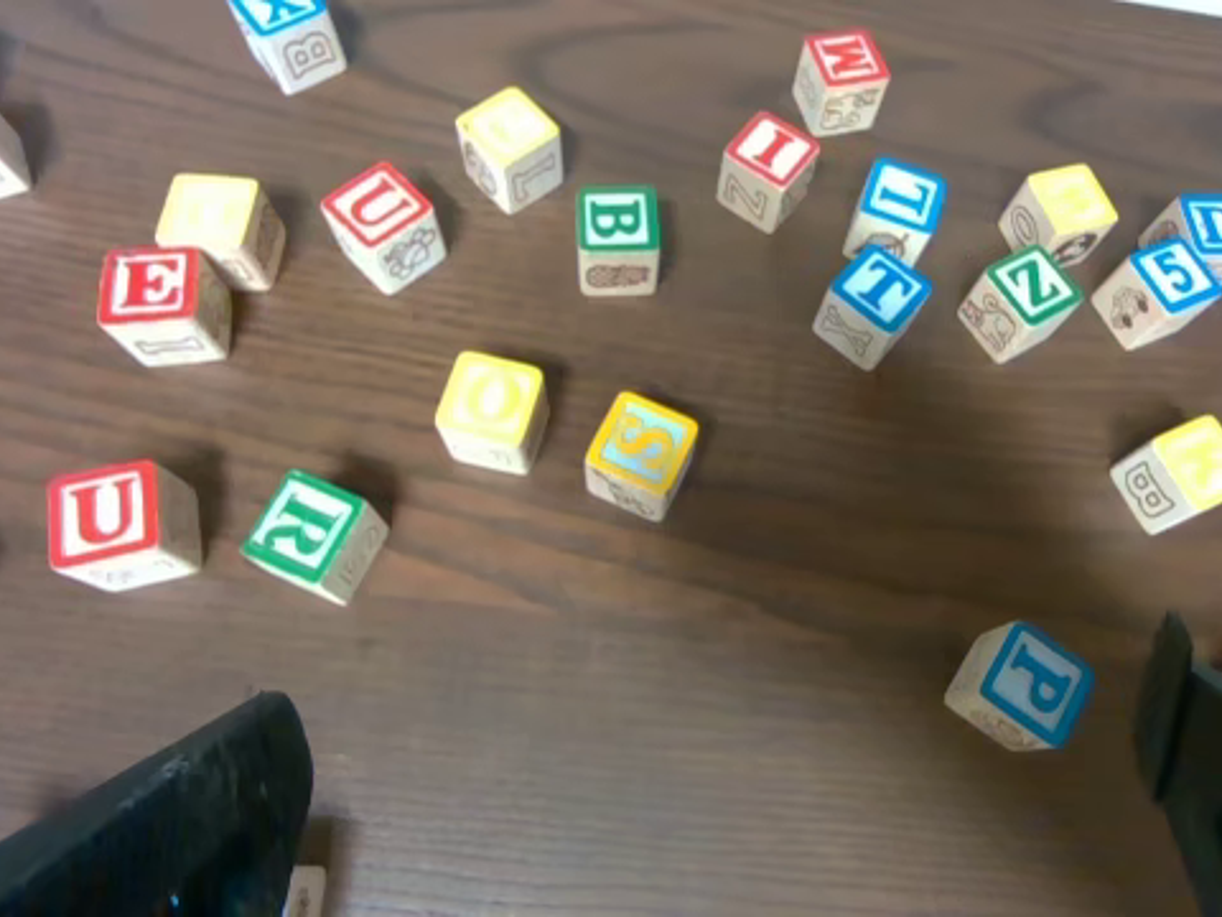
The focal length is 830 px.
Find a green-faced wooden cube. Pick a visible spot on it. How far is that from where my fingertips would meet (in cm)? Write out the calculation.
Where the fingertips would meet: at (708, 758), depth ≈ 9.5 cm
Green-faced wooden cube: at (319, 533), depth ≈ 25.4 cm
Ahead = object depth - fingertip depth = 25.4 - 9.5 = 15.9 cm
Right of the fingertips ≈ -12.0 cm
Down from the fingertips ≈ -1.0 cm
Total distance = sqrt(ahead^2 + right^2 + down^2) = sqrt(15.9^2 + (-12.0)^2 + (-1.0)^2) = 19.9 cm
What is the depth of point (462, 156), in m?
0.351
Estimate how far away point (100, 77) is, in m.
0.348
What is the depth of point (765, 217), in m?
0.345
